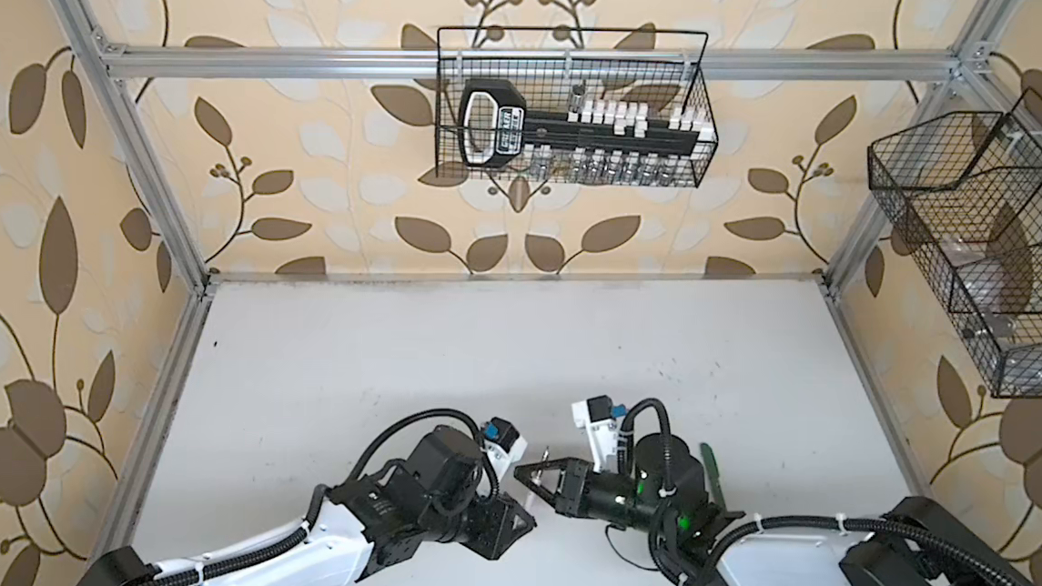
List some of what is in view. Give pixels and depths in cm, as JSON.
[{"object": "black tool in basket", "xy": [496, 129], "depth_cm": 85.4}]
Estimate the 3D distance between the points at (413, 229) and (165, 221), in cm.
42.4
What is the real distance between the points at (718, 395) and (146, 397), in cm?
93.8
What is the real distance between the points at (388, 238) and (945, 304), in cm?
82.5
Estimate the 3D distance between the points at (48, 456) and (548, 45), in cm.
86.0
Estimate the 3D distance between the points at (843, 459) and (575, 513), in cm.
49.1
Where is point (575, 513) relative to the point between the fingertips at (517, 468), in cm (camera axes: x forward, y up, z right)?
-8.5, -3.6, 6.0
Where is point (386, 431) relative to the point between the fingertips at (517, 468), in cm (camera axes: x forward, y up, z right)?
-6.2, 5.4, -15.6
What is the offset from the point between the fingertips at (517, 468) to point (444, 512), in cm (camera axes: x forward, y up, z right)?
-16.6, -1.5, -8.4
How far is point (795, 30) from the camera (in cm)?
91.1
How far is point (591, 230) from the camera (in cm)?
118.1
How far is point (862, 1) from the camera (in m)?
0.88
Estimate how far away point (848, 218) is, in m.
1.16
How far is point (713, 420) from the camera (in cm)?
103.7
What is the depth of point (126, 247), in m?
1.05
